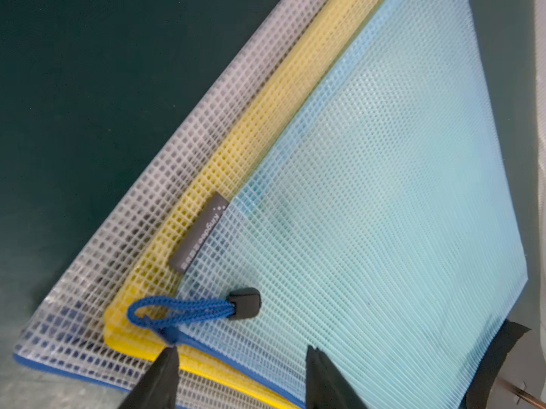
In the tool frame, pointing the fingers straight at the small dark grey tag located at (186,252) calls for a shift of 2.4 cm to the left and 3.2 cm up.
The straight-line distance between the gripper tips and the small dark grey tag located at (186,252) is 4.7 cm.
